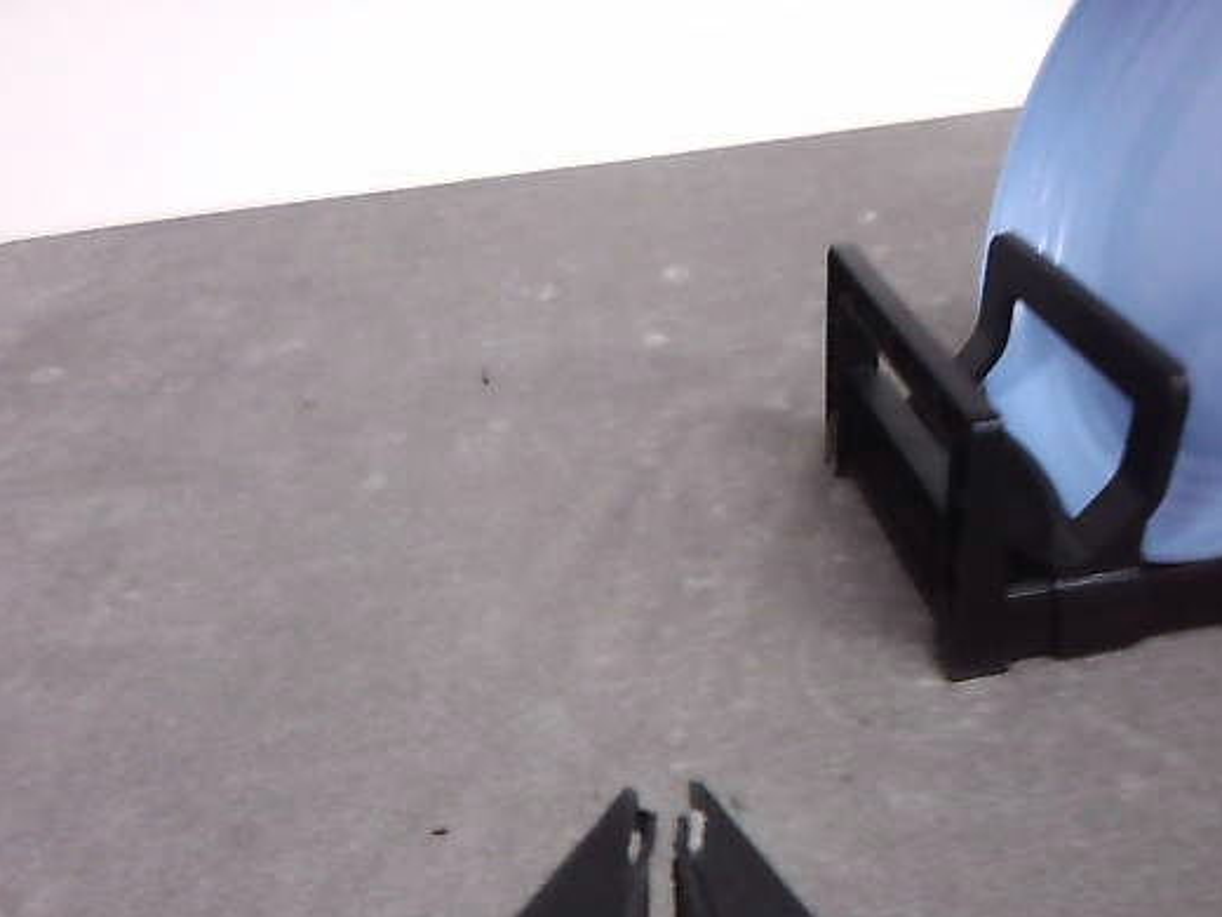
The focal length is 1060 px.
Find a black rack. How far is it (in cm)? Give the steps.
Position in the image: (1021, 577)
Edges: (1067, 275), (1137, 640)
Size in pixels = sqrt((1137 - 1067)**2 + (640 - 275)**2) = 372 px
Physical size ~ 10.3 cm
Depth = focal length * physical size / size in pixels = 1060 * 10.3 / 372 = 29.3 cm
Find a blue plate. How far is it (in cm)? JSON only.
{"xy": [1192, 165], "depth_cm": 32.5}
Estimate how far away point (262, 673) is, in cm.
31.8
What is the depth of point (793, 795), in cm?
26.2
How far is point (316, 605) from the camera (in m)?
0.342
